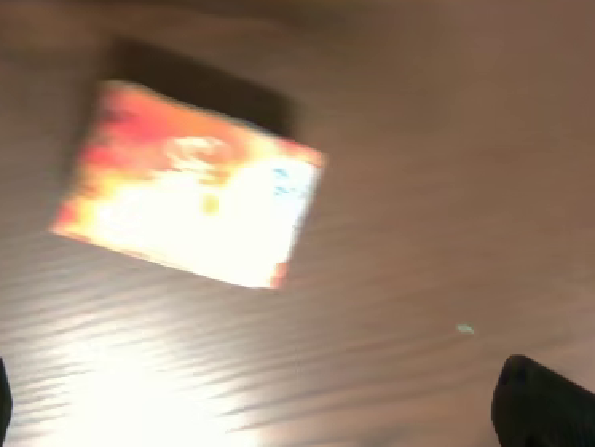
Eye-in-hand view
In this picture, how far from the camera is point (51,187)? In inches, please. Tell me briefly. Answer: About 7.0 in.
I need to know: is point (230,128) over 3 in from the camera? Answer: Yes.
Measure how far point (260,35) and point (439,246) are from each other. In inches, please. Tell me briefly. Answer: approx 4.5 in
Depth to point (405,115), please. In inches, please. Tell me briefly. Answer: About 8.4 in from the camera.
